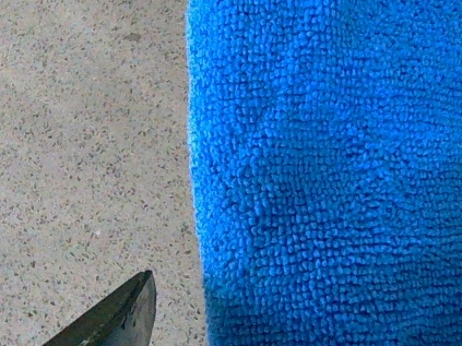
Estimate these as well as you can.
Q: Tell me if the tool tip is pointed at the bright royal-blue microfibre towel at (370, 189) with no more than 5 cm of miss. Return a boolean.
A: true
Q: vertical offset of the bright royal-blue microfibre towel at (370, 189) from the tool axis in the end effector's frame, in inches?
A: up 0.9 in
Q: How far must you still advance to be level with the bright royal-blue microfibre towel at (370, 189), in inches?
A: 0.3 in
